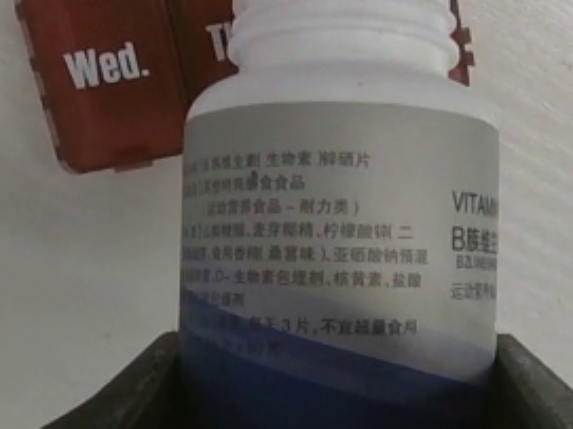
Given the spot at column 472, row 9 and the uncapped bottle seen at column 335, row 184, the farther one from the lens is the spot at column 472, row 9.
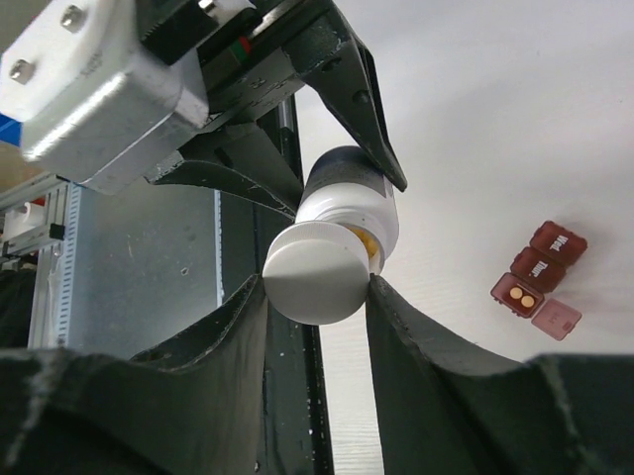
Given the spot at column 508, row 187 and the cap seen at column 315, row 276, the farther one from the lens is the spot at column 508, row 187.
